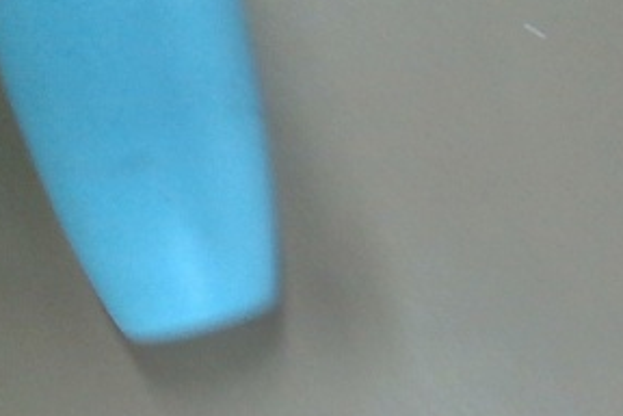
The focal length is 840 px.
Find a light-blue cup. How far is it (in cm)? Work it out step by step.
Position in the image: (124, 50)
Opposite edges: (39, 172), (262, 116)
Size in the image = sqrt((262 - 39)^2 + (172 - 116)^2) = 230 px
Real size: about 6.9 cm
Distance = focal length * real size / size in the image = 840 * 6.9 / 230 = 25.2 cm
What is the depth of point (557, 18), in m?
0.308
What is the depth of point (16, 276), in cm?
29.6
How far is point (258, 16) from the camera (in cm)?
29.6
